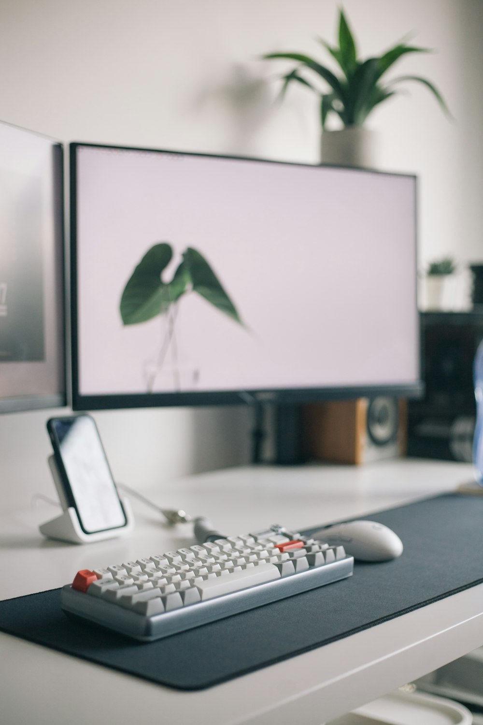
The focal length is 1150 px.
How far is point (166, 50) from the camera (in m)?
1.771
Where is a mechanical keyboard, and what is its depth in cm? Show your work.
Pixel: (202, 581)
Edge pixels: (63, 607), (352, 558)
Size in pixels = √((352 − 63)² + (607 − 558)²) = 293 px
Real size ≈ 28.5 cm
Depth = focal length × real size / size in pixels = 1150 × 28.5 / 293 = 111.9 cm
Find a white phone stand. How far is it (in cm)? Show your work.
Pixel: (72, 520)
Edge pixels: (62, 513), (122, 536)
Size in pixels = √((122 − 62)² + (536 − 513)²) = 64 px
Real size ≈ 7.7 cm
Depth = focal length × real size / size in pixels = 1150 × 7.7 / 64 = 138.4 cm
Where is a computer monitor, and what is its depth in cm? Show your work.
Pixel: (238, 279)
Edge pixels: (73, 270), (415, 291)
Size in pixels = √((415 − 73)² + (291 − 270)²) = 343 px
Real size ≈ 48.0 cm
Depth = focal length × real size / size in pixels = 1150 × 48.0 / 343 = 160.9 cm
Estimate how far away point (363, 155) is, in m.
1.929
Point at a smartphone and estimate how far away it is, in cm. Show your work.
Pixel: (86, 473)
Edge pixels: (64, 418), (106, 530)
Size in pixels = √((106 − 64)² + (530 − 418)²) = 120 px
Real size ≈ 14.6 cm
Depth = focal length × real size / size in pixels = 1150 × 14.6 / 120 = 139.9 cm
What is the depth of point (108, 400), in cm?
149.3
